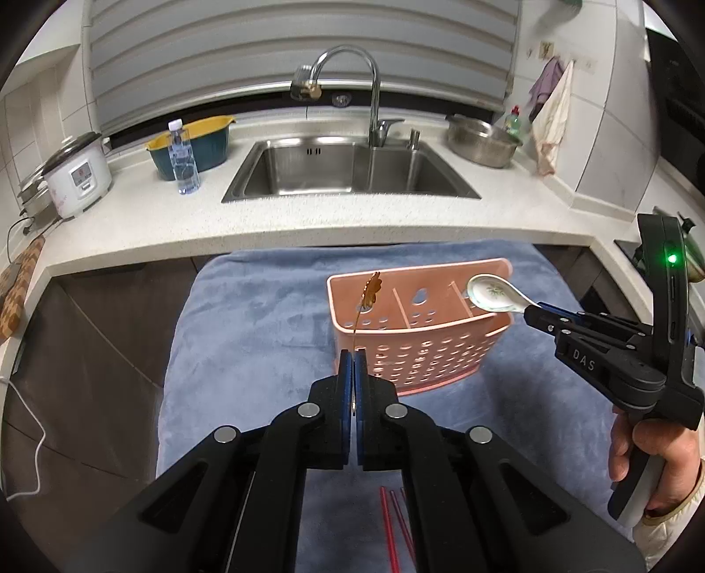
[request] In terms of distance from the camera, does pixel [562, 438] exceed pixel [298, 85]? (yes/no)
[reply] no
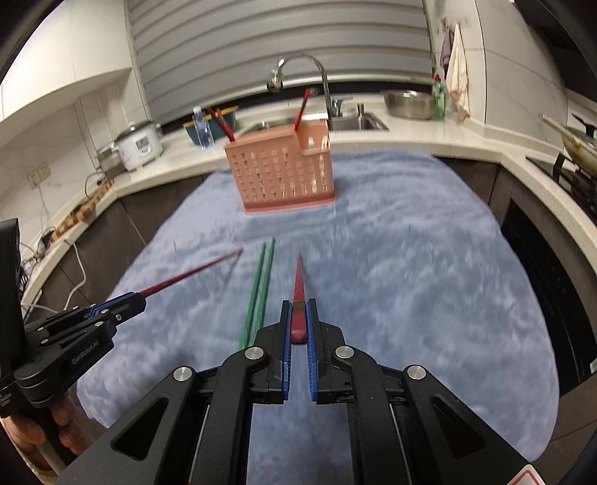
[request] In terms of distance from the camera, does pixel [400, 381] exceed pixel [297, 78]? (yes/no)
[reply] no
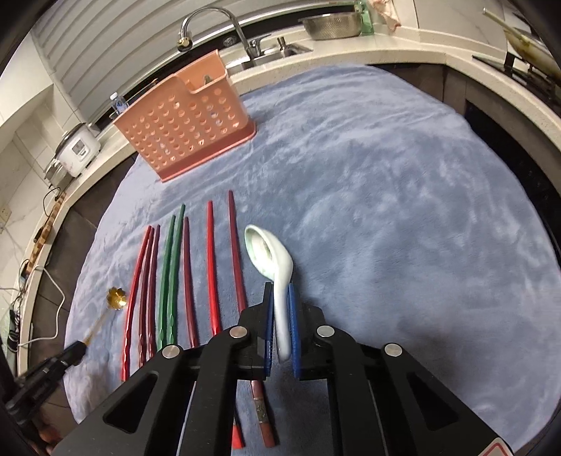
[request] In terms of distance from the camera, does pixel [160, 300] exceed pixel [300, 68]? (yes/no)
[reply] no
